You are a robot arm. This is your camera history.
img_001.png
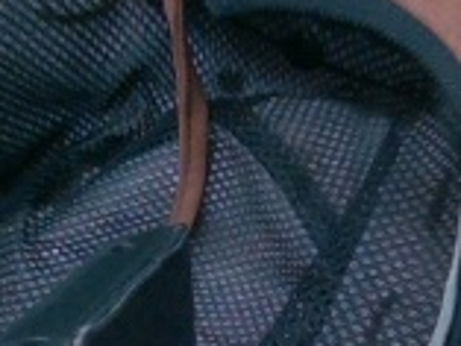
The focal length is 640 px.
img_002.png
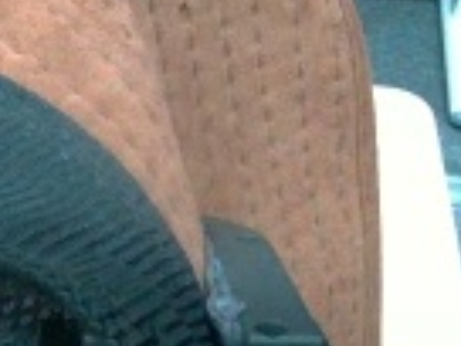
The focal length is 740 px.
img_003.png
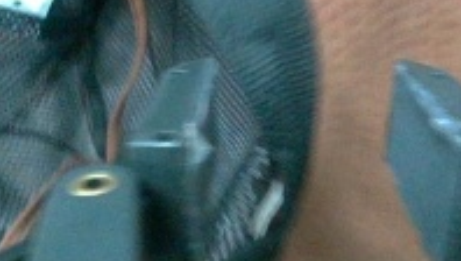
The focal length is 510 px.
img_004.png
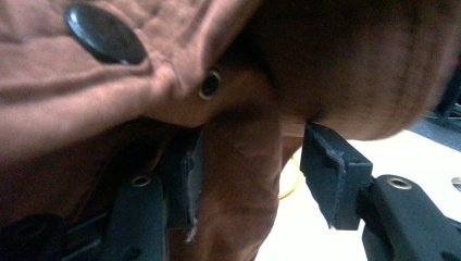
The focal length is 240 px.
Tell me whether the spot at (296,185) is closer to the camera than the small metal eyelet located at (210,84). no
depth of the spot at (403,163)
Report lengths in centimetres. 41.6 cm
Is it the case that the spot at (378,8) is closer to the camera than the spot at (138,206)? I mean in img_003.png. no
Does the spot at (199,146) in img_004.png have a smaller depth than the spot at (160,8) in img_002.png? yes
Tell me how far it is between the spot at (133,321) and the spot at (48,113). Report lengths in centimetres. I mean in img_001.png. 14.9 cm
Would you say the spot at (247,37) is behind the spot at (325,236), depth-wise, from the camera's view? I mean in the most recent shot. no
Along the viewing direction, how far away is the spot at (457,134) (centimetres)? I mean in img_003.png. 7.5 cm
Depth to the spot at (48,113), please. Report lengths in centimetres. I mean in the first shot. 21.8 cm
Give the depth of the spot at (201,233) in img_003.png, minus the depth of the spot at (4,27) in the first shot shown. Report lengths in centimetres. -12.0 cm
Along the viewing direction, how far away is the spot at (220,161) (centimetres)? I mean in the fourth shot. 12.0 cm
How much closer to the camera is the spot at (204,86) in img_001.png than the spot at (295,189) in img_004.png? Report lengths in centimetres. 16.5 cm
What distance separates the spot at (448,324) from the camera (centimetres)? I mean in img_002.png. 35.8 cm
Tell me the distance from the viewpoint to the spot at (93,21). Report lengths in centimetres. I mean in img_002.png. 11.2 cm
